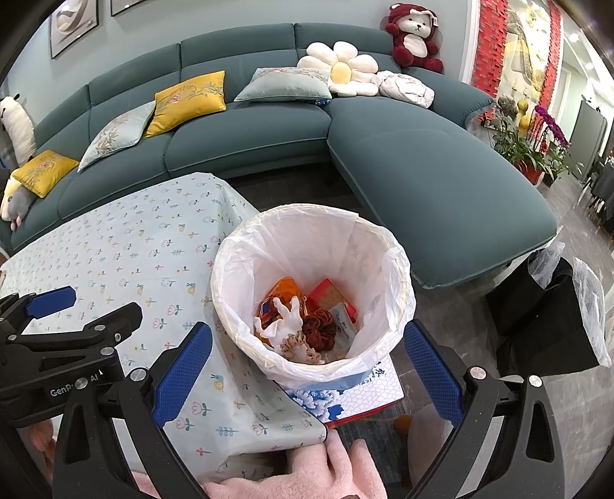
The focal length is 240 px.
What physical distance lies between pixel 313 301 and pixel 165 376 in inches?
15.26

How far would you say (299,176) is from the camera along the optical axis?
1.22 metres

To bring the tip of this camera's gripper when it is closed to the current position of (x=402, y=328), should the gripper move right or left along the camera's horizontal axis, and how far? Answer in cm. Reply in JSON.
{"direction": "right", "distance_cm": 9.9}

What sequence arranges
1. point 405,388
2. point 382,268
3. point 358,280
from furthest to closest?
1. point 405,388
2. point 358,280
3. point 382,268

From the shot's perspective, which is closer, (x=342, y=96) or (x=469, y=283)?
(x=469, y=283)

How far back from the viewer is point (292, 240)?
39.5 centimetres

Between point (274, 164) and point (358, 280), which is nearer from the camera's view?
point (358, 280)

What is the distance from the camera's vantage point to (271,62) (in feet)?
3.37

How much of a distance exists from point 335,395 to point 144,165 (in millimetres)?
1028

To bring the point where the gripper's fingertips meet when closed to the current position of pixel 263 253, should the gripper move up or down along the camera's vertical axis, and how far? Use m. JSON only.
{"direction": "up", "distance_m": 0.043}

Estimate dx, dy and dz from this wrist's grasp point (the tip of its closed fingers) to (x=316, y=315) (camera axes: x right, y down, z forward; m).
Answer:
(0.012, 0.054, 0.238)

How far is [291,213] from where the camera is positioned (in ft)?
1.18

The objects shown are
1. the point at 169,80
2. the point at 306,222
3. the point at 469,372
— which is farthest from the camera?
the point at 169,80

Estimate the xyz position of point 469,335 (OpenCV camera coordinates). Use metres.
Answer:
(0.569, 0.275, 0.672)

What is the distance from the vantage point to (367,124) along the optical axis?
751 millimetres

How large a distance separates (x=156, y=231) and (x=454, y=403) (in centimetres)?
46.6

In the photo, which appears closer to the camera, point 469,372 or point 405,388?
point 469,372

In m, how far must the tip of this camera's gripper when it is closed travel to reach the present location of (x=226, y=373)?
0.17

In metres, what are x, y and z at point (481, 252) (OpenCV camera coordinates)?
(0.399, -0.013, 0.445)

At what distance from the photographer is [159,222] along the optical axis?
0.39m

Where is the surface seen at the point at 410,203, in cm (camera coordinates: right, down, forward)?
(23.7, -12.8, 51.0)

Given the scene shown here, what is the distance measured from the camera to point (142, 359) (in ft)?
0.75

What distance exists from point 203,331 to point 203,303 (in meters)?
0.20

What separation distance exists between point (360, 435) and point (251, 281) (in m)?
0.52

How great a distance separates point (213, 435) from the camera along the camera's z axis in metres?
0.18

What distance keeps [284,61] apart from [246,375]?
152.3 centimetres

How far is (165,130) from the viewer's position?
84.4cm
